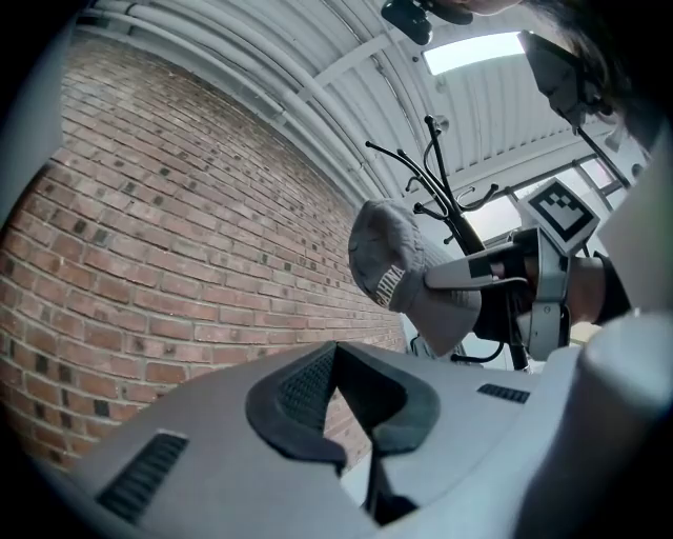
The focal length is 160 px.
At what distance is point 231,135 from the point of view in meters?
0.598

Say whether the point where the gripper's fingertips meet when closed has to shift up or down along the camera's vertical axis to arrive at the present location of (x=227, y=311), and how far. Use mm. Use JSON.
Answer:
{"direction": "down", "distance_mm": 80}

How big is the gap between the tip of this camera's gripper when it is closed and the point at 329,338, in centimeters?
70.3

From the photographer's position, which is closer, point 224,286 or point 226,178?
point 224,286

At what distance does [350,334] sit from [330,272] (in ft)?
1.279

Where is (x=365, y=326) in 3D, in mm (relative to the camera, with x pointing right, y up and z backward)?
(204, -414, -1065)

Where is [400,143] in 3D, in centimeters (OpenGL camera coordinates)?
(72.6, 141.6, -146.1)

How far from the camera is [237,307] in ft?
1.490

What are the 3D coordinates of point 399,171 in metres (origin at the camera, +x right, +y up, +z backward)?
(0.820, 1.269, -1.807)

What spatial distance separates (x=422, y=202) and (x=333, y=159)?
146.2 cm

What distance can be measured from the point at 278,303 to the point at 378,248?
1.608 feet

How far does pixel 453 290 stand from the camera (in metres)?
0.139

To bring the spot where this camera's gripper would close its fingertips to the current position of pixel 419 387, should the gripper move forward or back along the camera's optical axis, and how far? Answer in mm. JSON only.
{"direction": "back", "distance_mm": 58}

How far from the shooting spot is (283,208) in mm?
776

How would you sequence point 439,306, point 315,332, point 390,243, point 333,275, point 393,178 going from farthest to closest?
point 393,178 > point 333,275 > point 315,332 > point 390,243 > point 439,306

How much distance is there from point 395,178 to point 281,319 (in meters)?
2.196

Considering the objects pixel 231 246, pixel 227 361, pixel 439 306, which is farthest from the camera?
pixel 231 246

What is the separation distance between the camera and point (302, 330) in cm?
63.7

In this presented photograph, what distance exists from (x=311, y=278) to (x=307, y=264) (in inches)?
2.86

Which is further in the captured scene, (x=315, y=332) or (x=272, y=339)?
(x=315, y=332)

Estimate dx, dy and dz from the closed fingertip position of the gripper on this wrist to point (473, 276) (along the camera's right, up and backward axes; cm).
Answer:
(11.8, 4.6, -0.9)

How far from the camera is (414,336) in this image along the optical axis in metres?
1.727

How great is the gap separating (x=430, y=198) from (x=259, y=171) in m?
2.197

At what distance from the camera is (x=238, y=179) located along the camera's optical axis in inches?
23.08

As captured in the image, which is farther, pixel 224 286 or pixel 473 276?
pixel 224 286

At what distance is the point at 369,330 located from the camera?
109.5 centimetres

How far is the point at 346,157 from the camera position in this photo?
3.999 ft
